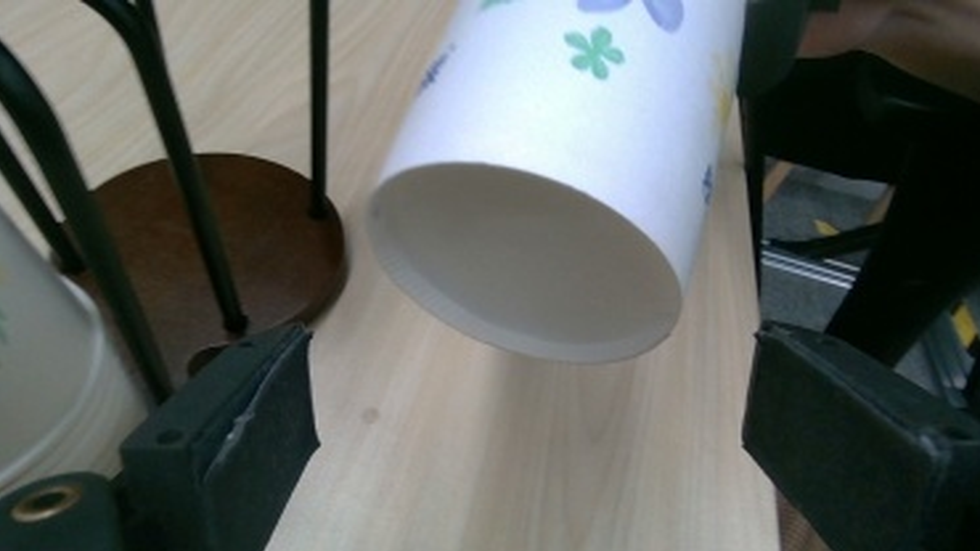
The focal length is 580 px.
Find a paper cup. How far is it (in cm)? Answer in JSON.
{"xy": [549, 200], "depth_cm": 7.7}
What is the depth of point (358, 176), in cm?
28.1
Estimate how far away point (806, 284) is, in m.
1.257
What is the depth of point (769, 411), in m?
0.090
